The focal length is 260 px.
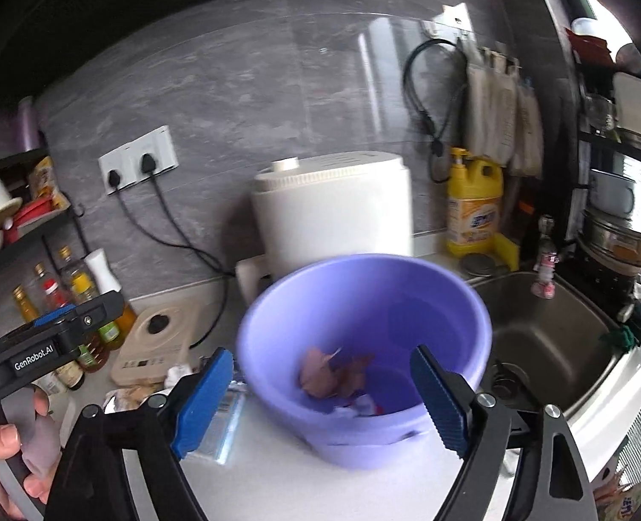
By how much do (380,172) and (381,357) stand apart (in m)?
0.225

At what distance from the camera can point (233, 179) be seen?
1.499 feet

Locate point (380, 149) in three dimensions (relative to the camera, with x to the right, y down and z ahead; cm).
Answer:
(11.8, -22.1, 47.6)

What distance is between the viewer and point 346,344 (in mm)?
309

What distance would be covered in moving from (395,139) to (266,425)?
1.752 ft

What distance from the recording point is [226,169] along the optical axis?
1.463 feet

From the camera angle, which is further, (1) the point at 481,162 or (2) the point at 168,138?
(1) the point at 481,162

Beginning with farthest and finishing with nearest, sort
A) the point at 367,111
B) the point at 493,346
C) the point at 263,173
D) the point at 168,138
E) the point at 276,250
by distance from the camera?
1. the point at 493,346
2. the point at 367,111
3. the point at 168,138
4. the point at 263,173
5. the point at 276,250

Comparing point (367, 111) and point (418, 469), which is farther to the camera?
point (367, 111)

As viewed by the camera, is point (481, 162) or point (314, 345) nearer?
point (314, 345)

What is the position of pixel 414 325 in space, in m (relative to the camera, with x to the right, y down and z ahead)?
(0.104, 0.072, 0.272)

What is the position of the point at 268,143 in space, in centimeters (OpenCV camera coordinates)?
(-9.5, -21.5, 44.1)

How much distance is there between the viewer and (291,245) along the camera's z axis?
0.294 meters

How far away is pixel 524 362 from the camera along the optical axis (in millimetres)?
418

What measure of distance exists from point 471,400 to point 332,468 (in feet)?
0.764

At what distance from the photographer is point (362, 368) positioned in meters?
0.296

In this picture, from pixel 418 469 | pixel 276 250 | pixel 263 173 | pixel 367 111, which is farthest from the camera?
pixel 367 111

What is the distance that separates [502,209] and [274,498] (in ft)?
2.288

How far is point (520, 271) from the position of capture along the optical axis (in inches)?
18.00

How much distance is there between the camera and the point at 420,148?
483 mm

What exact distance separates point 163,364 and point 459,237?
2.035ft

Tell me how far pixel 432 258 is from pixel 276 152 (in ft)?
1.317

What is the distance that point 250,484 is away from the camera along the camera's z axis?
0.201 metres
